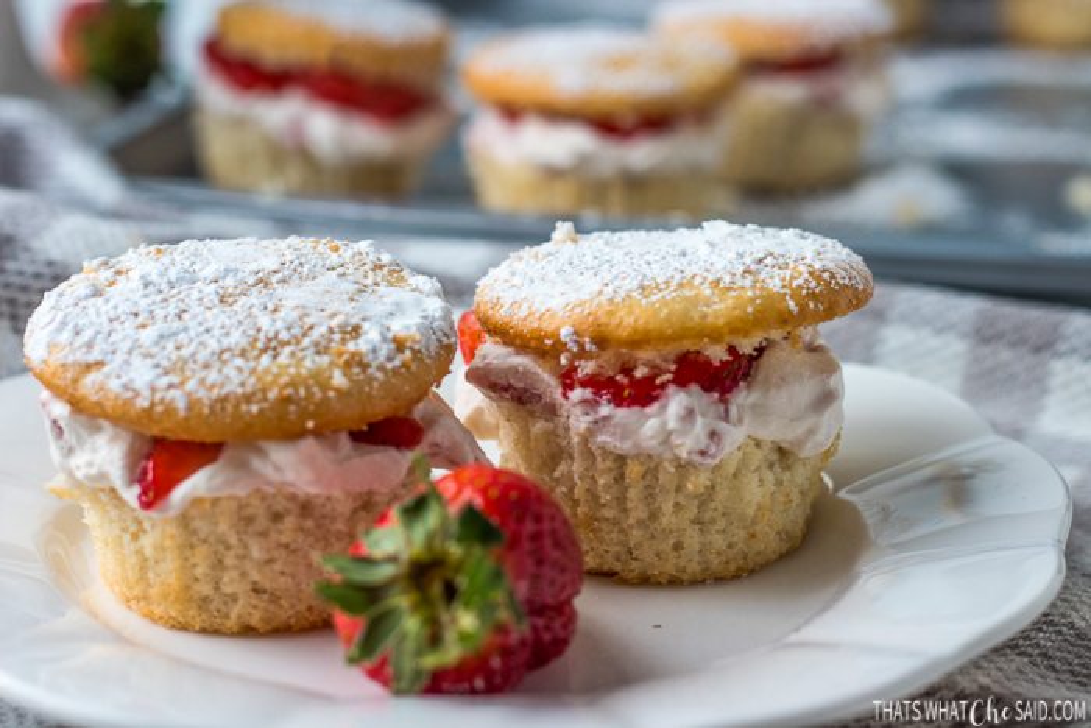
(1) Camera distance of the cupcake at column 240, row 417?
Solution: About 37.1 centimeters.
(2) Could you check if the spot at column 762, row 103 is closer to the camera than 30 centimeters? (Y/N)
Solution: N.
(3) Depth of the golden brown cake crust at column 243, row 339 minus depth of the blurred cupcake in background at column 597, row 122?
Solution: About -27.1 centimeters.
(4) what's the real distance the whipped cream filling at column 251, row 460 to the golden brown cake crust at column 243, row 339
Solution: About 2.0 centimeters.
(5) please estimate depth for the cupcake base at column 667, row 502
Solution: About 41.1 centimeters.
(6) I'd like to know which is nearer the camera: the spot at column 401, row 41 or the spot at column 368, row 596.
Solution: The spot at column 368, row 596.
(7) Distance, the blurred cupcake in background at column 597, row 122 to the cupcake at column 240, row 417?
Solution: About 29.7 centimeters.
